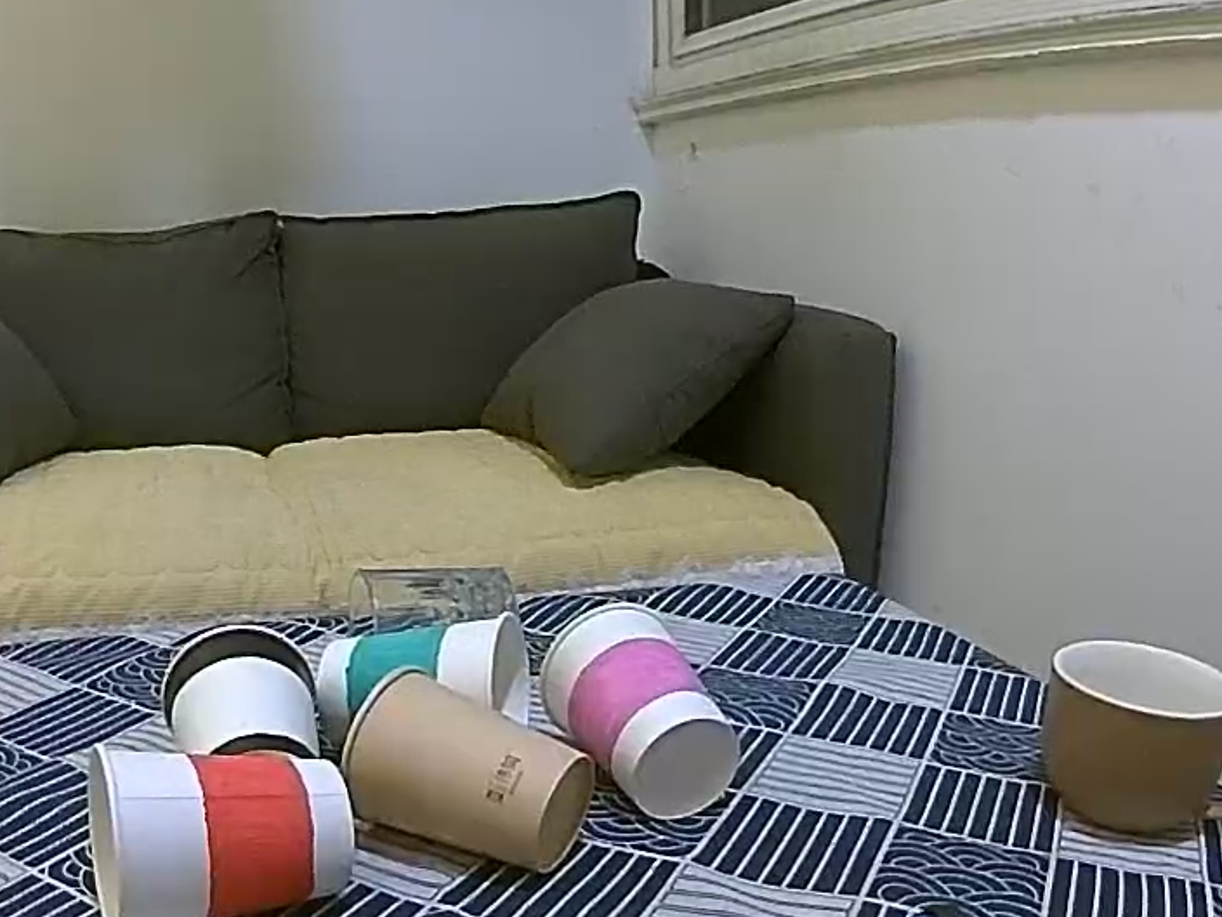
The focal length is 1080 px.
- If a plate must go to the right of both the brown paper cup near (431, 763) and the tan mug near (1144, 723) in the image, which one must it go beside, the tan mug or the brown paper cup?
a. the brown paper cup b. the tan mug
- b.
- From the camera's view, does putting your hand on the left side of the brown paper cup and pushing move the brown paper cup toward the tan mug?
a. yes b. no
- a.
